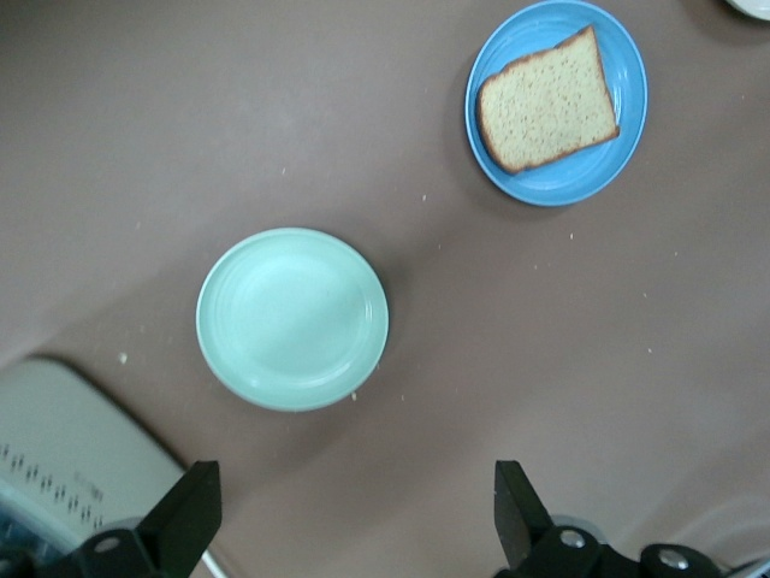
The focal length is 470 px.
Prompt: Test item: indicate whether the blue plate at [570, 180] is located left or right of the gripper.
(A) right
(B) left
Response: (A) right

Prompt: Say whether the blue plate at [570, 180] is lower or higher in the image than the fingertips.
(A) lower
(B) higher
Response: (B) higher

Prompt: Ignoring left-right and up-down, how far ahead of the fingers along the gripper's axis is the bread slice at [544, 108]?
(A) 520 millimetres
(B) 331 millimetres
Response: (B) 331 millimetres

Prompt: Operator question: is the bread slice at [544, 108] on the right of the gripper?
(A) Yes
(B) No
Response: (A) Yes

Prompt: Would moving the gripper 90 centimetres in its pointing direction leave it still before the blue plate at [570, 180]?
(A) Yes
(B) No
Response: (B) No

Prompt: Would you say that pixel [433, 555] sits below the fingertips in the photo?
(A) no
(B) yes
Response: (B) yes

